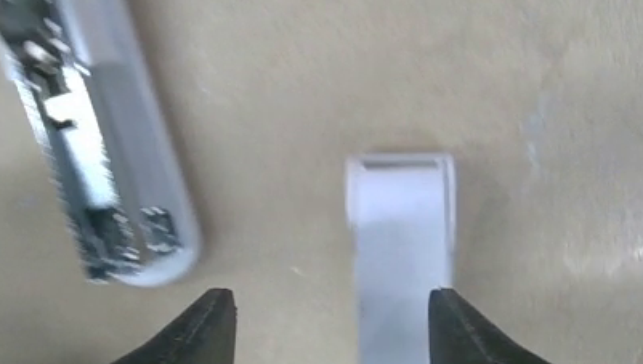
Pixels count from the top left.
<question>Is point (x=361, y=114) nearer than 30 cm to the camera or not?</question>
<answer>Yes</answer>
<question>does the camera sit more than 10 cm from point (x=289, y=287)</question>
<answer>Yes</answer>
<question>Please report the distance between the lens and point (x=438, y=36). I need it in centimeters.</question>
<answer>18.8</answer>
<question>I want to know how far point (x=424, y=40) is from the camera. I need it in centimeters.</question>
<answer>18.8</answer>
